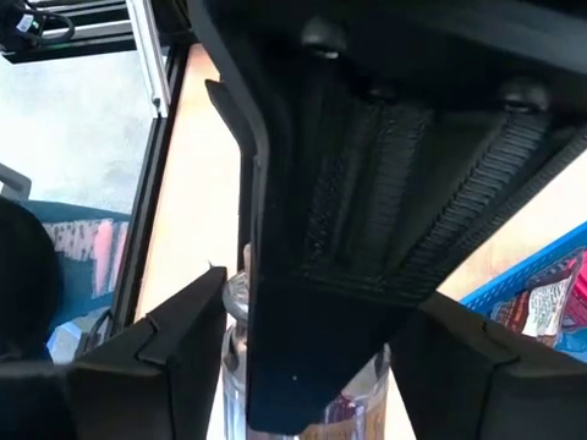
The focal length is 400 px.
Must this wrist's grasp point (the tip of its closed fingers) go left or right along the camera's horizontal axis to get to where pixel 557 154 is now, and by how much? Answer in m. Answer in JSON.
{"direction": "right", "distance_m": 0.031}

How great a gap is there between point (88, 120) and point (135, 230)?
1.17 metres

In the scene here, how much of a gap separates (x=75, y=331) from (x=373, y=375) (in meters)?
0.39

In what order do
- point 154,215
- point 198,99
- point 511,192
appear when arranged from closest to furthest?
point 511,192, point 154,215, point 198,99

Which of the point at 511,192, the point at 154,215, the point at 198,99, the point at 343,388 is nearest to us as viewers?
the point at 511,192

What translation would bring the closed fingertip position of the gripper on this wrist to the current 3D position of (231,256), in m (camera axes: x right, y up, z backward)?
(-0.067, -0.018, -0.291)

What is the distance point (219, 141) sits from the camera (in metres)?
0.45

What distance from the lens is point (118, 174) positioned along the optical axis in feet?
4.15

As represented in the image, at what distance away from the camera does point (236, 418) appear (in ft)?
0.29

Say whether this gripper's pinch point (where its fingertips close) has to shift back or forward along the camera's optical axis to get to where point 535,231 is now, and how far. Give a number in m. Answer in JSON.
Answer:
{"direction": "forward", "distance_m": 0.243}

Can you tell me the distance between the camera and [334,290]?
0.213ft

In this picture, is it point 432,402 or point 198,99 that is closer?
point 432,402

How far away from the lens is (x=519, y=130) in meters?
0.05

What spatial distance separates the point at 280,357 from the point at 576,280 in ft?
0.85

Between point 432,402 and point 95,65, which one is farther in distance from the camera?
point 95,65

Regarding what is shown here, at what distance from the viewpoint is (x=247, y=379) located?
77 mm

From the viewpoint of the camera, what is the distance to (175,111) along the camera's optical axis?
0.48 m

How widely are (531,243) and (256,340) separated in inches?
13.75

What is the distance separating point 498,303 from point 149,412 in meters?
0.32

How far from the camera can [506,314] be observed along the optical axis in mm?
302

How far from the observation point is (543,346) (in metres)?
0.07

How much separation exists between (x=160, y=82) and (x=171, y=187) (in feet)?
0.43

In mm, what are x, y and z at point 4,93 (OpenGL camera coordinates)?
(-1177, 515, -1528)

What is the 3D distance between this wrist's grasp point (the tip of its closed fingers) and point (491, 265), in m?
0.29

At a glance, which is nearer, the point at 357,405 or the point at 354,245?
the point at 354,245

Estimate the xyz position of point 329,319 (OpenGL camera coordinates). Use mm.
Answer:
(6, -17, -68)

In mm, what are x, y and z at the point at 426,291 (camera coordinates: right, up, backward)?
(21, -12, -66)
